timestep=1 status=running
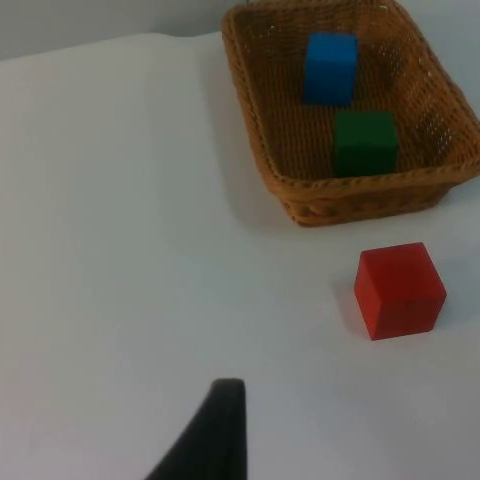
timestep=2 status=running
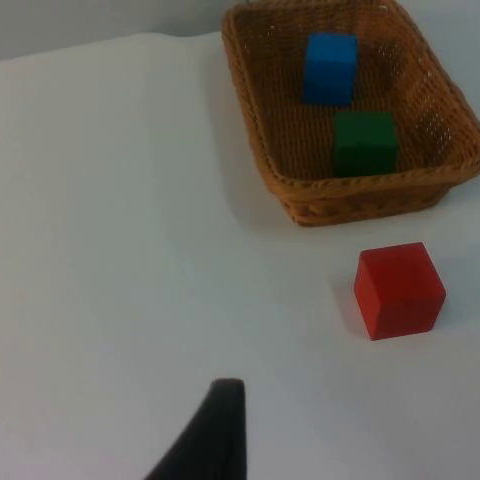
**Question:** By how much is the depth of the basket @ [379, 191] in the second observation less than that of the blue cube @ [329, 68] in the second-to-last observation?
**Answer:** 0.112m

